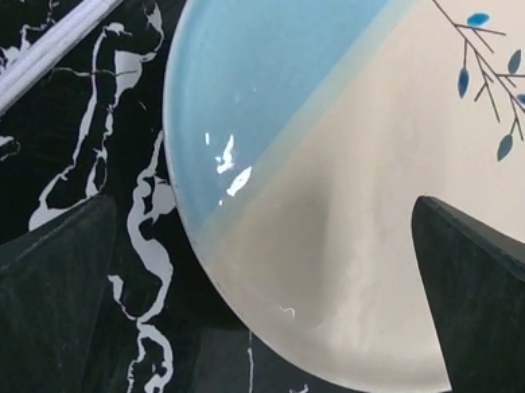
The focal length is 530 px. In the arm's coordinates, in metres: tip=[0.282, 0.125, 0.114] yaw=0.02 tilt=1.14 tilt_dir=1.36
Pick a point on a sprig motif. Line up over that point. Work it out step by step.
Sprig motif: at (497, 81)
Where the gripper would land: (217, 218)
Error right in the image: about 0.123 m
Error up in the image: about 0.062 m
Image right, in the arm's axes = (cos(yaw), sin(yaw)) = (cos(0.02), sin(0.02)) = (1.000, 0.020)
Image up, in the arm's axes = (-sin(yaw), cos(yaw)) = (-0.020, 1.000)
Move = error right * image right + error up * image up = 0.123 * (1.000, 0.020) + 0.062 * (-0.020, 1.000) = (0.122, 0.064) m
Target = tip + move = (0.282, 0.125) + (0.122, 0.064) = (0.404, 0.189) m
Distance to move = sqrt(0.122^2 + 0.064^2) = 0.138 m
Lined up already (within 0.02 m)? 0.138 >= 0.02, so no
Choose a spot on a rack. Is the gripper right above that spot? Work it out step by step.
Rack: at (34, 65)
Where the gripper would land: (217, 218)
Error right in the image: about -0.061 m
Error up in the image: about 0.067 m
Image right, in the arm's axes = (cos(yaw), sin(yaw)) = (cos(0.02), sin(0.02)) = (1.000, 0.020)
Image up, in the arm's axes = (-sin(yaw), cos(yaw)) = (-0.020, 1.000)
Move = error right * image right + error up * image up = -0.061 * (1.000, 0.020) + 0.067 * (-0.020, 1.000) = (-0.062, 0.066) m
Target = tip + move = (0.282, 0.125) + (-0.062, 0.066) = (0.220, 0.191) m
Distance to move = sqrt((-0.062)^2 + 0.066^2) = 0.091 m
Lined up (within 0.02 m)? 0.091 >= 0.02, so no
